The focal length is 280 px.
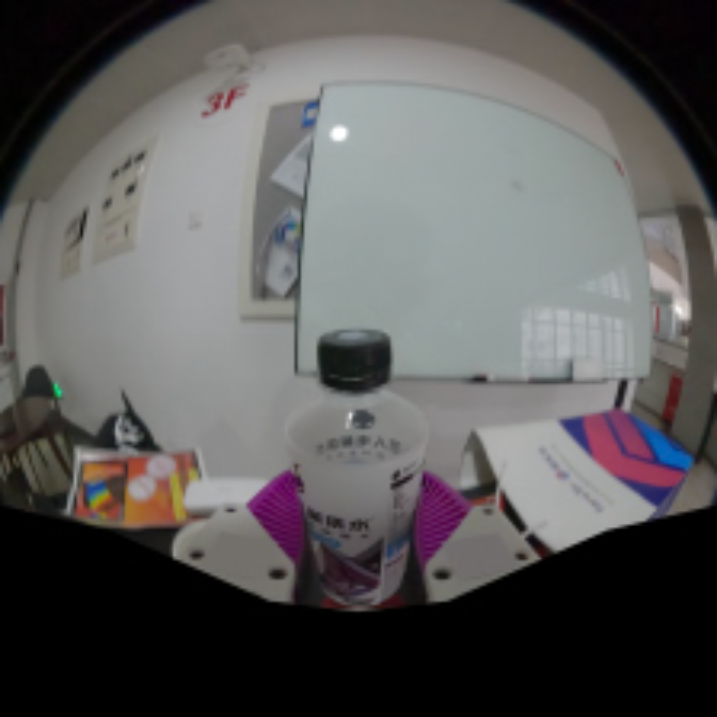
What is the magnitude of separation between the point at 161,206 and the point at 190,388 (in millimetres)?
938

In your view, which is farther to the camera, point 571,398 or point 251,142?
point 571,398

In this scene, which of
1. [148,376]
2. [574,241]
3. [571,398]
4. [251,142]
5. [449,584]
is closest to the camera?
[449,584]

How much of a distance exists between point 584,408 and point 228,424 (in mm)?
1713

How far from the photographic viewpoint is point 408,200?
22.07 inches

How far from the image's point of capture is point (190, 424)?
1183 millimetres

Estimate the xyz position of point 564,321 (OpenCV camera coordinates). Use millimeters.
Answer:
(517, -90, 558)

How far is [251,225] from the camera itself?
95.8cm

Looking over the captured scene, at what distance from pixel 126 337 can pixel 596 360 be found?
6.588ft

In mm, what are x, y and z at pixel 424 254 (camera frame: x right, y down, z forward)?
(142, -225, 571)

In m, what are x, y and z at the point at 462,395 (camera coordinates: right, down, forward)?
(0.408, 0.149, 1.048)

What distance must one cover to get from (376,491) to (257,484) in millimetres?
324

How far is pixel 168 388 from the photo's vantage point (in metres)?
1.156

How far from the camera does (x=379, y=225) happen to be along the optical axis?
1.877 ft

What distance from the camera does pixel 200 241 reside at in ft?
3.284

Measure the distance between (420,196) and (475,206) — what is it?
0.133m

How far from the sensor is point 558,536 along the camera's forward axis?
163 mm

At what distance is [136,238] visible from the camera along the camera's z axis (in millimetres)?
1001

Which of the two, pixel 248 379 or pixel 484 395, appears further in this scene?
pixel 248 379

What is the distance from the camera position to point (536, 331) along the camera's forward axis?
1.860 ft

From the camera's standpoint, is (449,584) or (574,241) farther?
(574,241)

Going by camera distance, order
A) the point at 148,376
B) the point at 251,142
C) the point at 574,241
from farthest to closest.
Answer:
the point at 148,376 → the point at 251,142 → the point at 574,241

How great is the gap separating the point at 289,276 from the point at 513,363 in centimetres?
80.8
